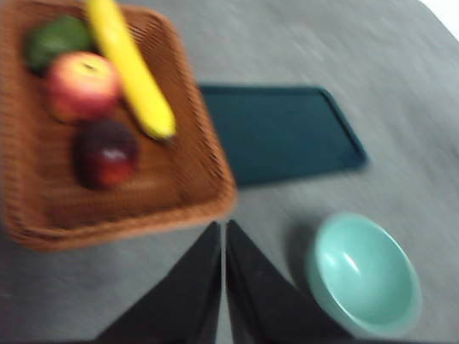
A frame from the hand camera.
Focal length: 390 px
Do you know how wide the red-orange apple-like fruit at (81, 85) is (centimetres)? Leave out the unit.
6.9
Report the depth value at the brown woven wicker basket at (191, 190). [centimetres] Leave out the unit.
40.2
How far from the long yellow banana at (128, 61) is the brown woven wicker basket at (191, 190) (centimetres)? Leave out the unit.
15.9
